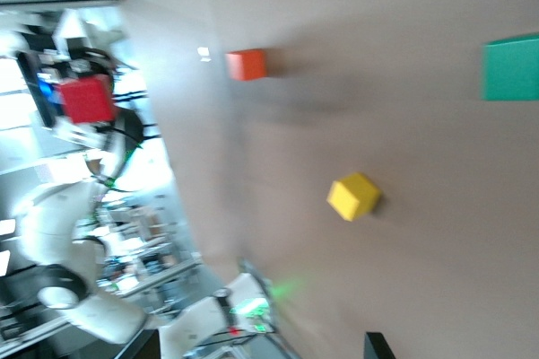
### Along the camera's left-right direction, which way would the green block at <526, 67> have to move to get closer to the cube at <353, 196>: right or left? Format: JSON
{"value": "left"}

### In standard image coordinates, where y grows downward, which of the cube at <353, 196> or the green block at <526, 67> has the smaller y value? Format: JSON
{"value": "the green block"}

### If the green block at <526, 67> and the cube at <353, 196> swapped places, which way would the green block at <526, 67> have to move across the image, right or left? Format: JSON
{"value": "left"}

